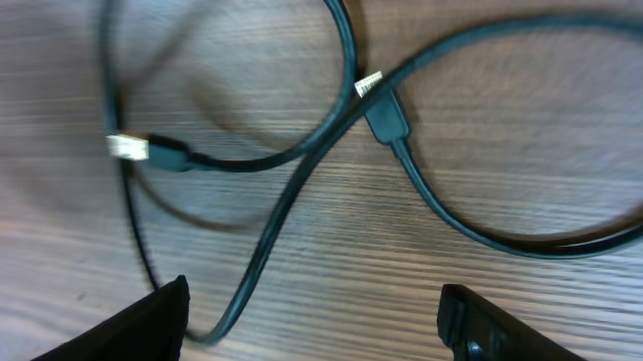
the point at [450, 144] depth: 5.3 inches
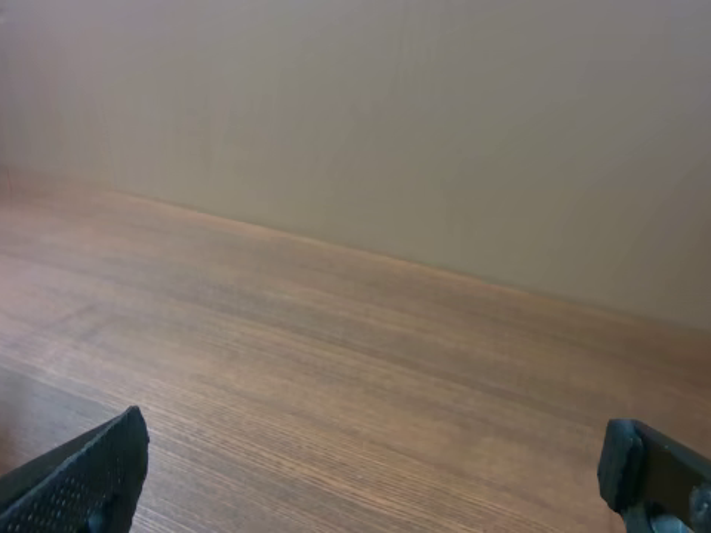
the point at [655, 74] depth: 18.8 inches
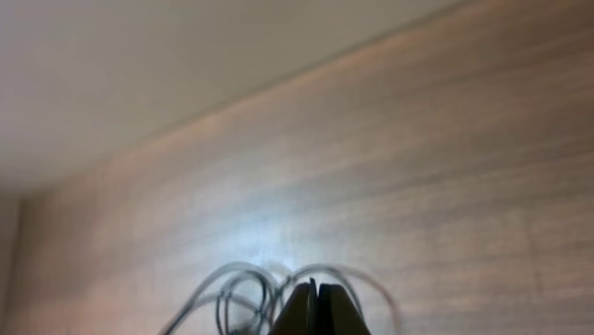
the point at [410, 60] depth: 21.4 inches
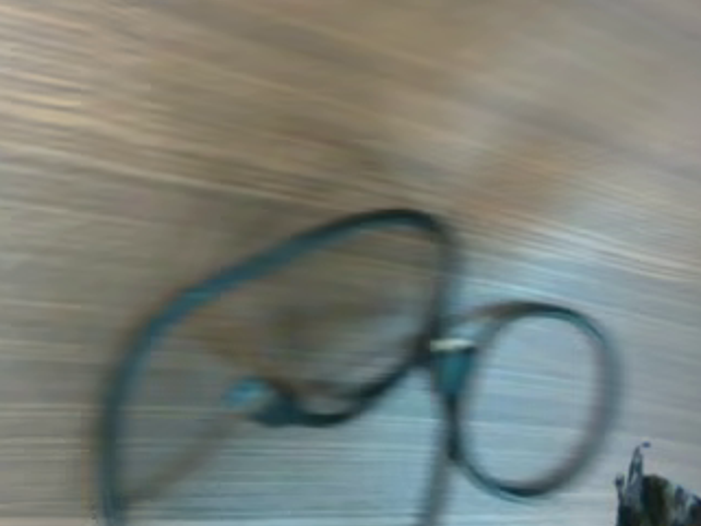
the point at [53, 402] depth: 9.0 inches
